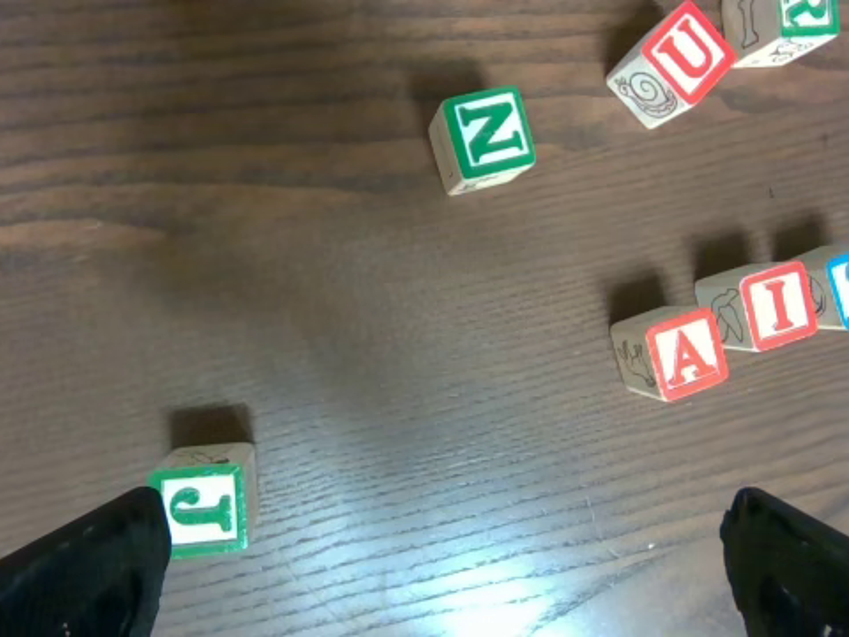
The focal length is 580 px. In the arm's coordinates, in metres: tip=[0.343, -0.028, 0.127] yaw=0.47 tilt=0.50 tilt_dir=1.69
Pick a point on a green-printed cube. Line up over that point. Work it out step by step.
Green-printed cube: pixel (202, 478)
Going straight down, the gripper lands at: (374, 406)
Gap right in the image ~ -0.058 m
Gap up in the image ~ -0.019 m
Image right, in the arm's axes = (cos(yaw), sin(yaw)) = (cos(0.47), sin(0.47)) = (0.892, 0.453)
Image up, in the arm's axes = (-sin(yaw), cos(yaw)) = (-0.453, 0.892)
Move = gap right * image right + gap up * image up = -0.058 * (0.892, 0.453) + (-0.019) * (-0.453, 0.892) = (-0.043, -0.043) m
New position = tip + move = (0.343, -0.028) + (-0.043, -0.043) = (0.300, -0.071) m
Distance to move = sqrt((-0.043)**2 + (-0.043)**2) = 0.061 m
Lined up to begin with (within 0.02 m)? 0.061 >= 0.02, so no
